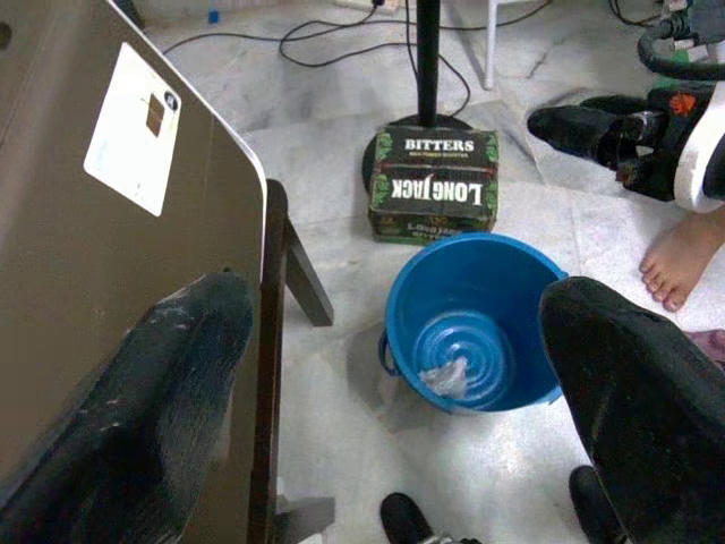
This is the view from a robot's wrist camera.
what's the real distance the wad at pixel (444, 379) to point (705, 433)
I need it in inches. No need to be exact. Approximately 30 inches.
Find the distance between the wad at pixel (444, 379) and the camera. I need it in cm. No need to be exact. Approximately 81 centimeters.
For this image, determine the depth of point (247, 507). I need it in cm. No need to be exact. Approximately 30 centimeters.
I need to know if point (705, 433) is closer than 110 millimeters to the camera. Yes.
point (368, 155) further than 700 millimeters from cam Yes.
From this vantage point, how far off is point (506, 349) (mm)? Approximately 830 millimeters.
